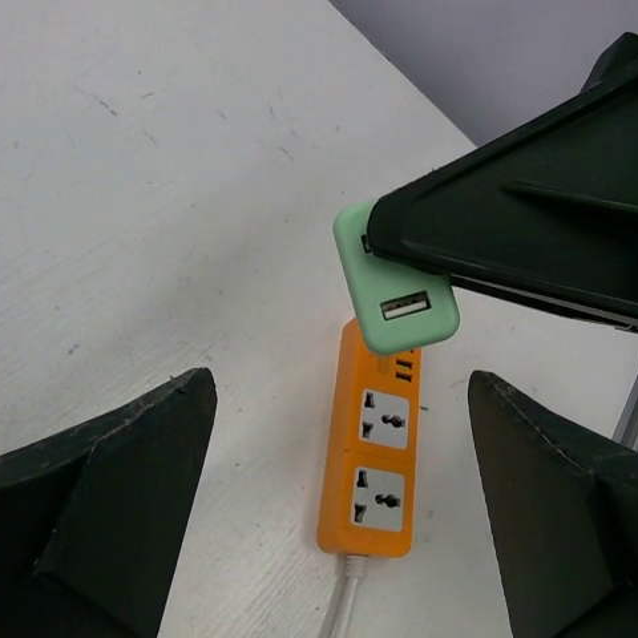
- Lowering the maximum range of a depth filter until one of the plug at [398, 285] or the strip at [371, 453] is dropped, which goes first?
- the strip
- If a second camera were placed far out along the first camera's view direction, facing back at it, which object would it see as closer, the strip at [371, 453] or the plug at [398, 285]?
- the strip
